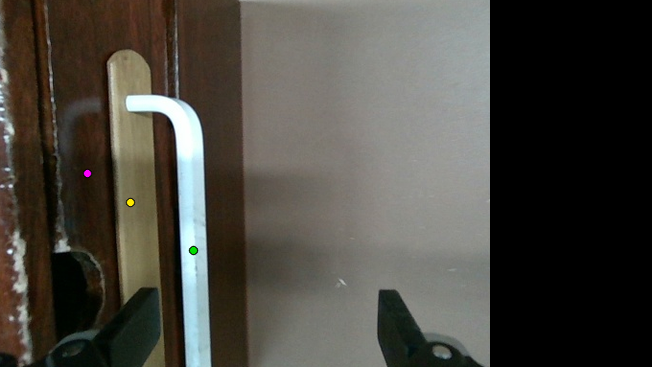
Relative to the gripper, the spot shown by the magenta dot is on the left.
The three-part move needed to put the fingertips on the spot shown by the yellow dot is 2.4 in to the left, 1.9 in up and 0.1 in forward.
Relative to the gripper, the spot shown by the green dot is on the left.
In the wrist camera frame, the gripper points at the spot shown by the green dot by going up.
